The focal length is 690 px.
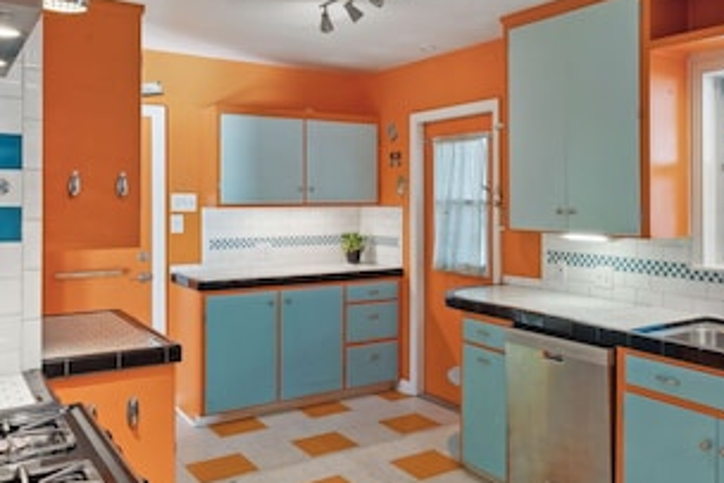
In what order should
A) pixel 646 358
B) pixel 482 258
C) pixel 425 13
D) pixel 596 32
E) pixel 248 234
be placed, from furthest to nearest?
pixel 248 234
pixel 482 258
pixel 425 13
pixel 596 32
pixel 646 358

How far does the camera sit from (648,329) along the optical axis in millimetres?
2621

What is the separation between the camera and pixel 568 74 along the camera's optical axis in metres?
3.17

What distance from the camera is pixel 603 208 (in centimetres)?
302

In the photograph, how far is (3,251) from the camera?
88.1 inches

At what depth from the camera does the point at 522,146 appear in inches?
137

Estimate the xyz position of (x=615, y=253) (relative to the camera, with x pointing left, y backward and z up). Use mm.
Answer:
(-1315, -3381, -59)

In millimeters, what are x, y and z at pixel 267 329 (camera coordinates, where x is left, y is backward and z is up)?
(577, -4642, -564)

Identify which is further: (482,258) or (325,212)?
(325,212)

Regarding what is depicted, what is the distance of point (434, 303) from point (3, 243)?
3098 millimetres

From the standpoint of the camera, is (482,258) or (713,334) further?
(482,258)

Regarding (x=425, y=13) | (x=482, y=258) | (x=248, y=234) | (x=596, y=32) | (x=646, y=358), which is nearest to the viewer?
(x=646, y=358)

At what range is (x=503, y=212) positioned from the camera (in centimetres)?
407

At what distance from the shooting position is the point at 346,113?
5.47m

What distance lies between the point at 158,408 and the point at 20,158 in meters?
0.92

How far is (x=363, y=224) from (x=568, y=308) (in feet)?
8.78

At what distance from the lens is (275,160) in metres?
4.92

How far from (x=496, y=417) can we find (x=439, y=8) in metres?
2.12

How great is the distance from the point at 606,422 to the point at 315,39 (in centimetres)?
288

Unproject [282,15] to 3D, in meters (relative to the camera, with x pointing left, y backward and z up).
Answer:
(0.41, -3.80, 1.25)

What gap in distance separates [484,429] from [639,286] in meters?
1.05

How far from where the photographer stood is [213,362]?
177 inches

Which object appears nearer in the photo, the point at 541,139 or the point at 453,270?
the point at 541,139
